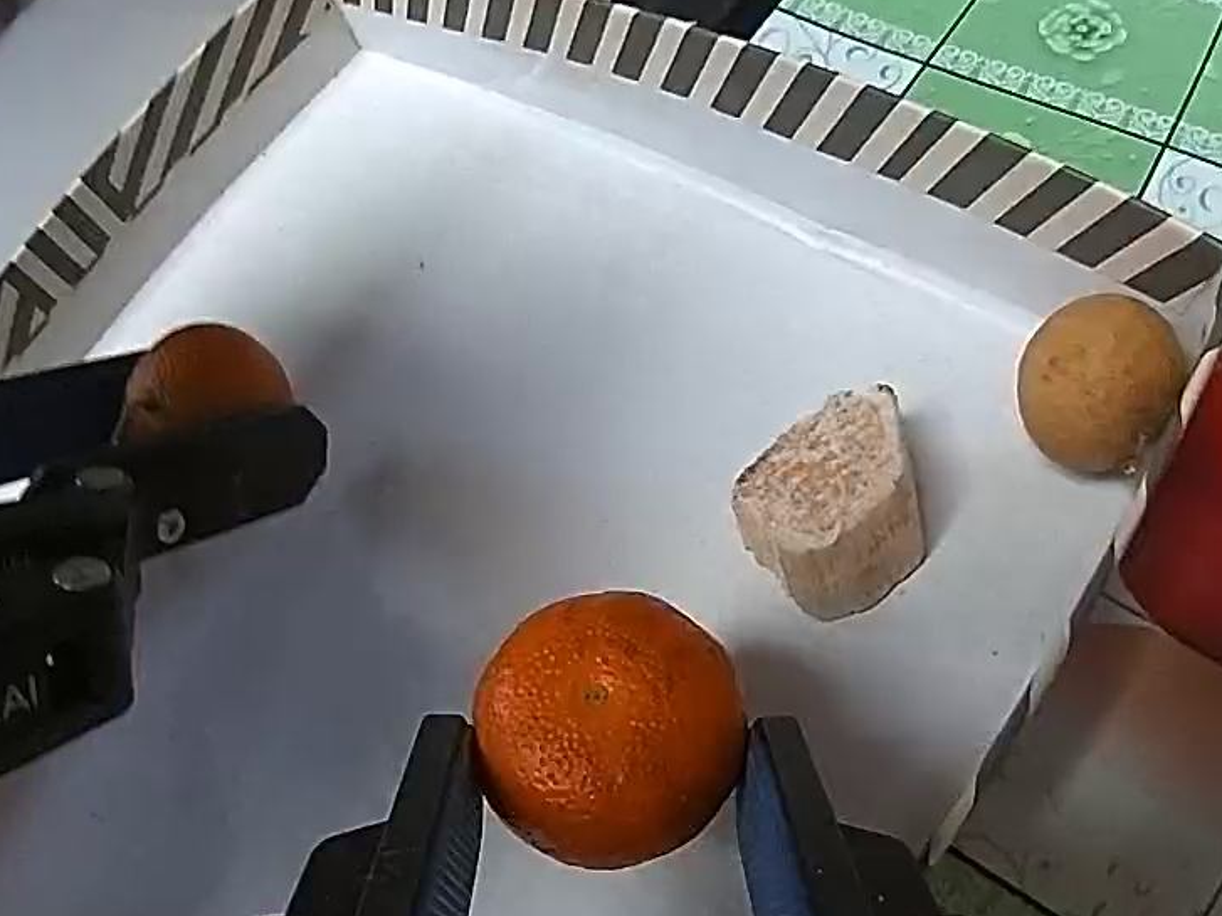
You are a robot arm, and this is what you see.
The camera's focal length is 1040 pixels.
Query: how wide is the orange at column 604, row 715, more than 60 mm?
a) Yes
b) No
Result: b)
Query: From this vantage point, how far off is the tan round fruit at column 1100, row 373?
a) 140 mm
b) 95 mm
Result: a)
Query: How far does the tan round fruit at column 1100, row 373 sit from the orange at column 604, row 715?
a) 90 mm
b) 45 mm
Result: a)
